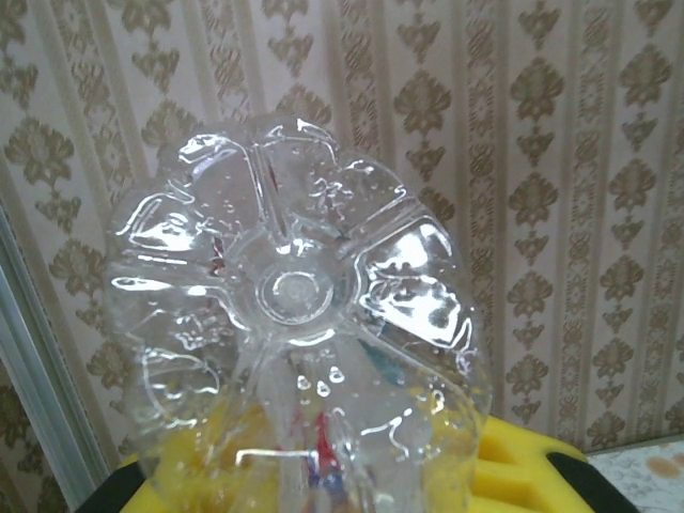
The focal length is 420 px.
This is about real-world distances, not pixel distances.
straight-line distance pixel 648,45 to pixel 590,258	0.27 m.
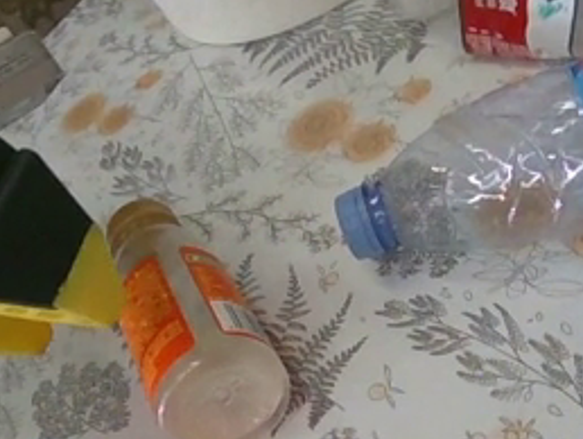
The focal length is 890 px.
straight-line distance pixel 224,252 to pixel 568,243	0.18 m.
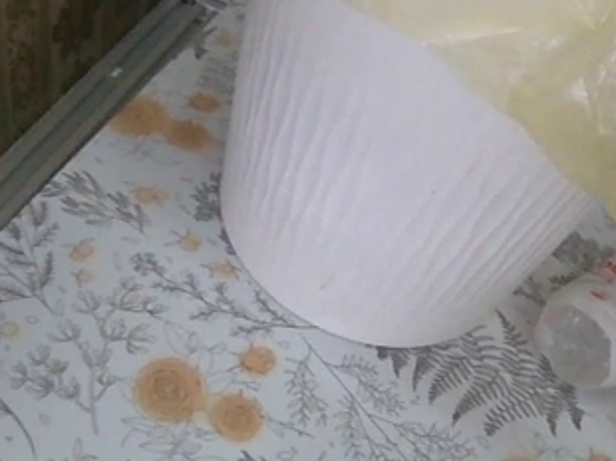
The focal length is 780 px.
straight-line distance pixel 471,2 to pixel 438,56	0.03 m.
